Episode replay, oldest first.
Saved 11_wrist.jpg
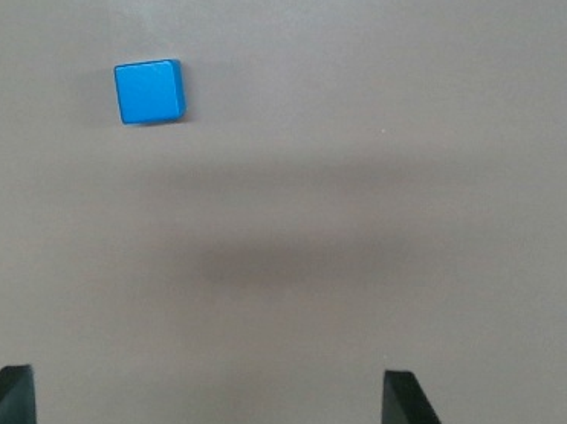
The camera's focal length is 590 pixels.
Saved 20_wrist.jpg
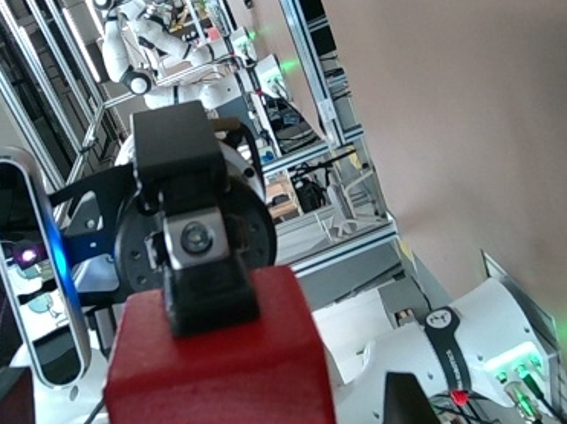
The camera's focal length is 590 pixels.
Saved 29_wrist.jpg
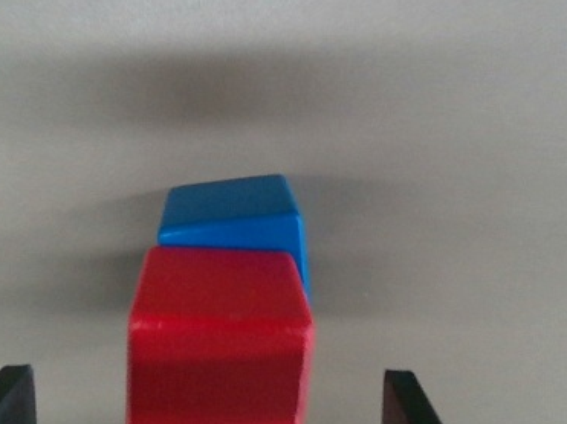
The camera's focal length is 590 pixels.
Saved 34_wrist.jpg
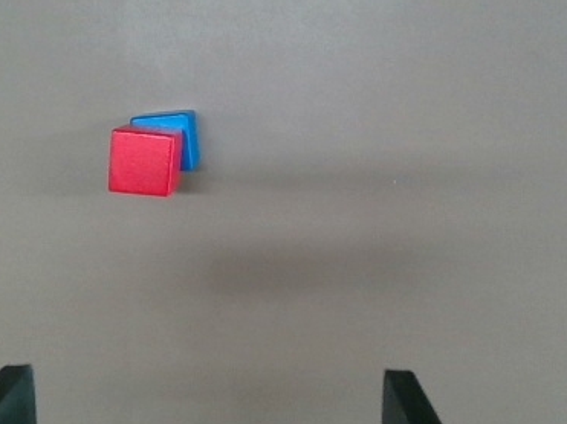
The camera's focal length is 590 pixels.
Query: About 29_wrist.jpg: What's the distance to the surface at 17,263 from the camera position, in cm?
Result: 24.6 cm
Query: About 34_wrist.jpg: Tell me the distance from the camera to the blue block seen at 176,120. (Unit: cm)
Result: 49.5 cm
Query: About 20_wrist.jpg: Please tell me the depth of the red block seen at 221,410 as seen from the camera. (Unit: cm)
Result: 13.3 cm
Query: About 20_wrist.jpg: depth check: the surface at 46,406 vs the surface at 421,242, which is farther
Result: The surface at 421,242
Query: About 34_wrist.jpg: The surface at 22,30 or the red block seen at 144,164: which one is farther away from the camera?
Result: The surface at 22,30
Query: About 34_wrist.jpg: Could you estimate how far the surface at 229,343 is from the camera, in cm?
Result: 59.3 cm
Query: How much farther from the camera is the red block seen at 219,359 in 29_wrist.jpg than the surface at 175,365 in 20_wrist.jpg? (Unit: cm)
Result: 2.5 cm
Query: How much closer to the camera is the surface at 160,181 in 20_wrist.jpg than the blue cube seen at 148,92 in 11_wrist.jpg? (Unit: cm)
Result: 31.0 cm
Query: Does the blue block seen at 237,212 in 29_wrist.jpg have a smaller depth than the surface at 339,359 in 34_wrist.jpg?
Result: Yep
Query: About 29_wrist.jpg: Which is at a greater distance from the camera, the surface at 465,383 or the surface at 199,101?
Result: The surface at 465,383
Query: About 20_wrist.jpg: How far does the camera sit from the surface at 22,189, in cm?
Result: 26.7 cm
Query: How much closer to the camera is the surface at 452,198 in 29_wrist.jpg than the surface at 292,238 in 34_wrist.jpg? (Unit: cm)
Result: 31.1 cm
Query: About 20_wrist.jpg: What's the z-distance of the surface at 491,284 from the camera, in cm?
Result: 94.5 cm
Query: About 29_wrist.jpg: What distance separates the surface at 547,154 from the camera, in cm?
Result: 25.5 cm
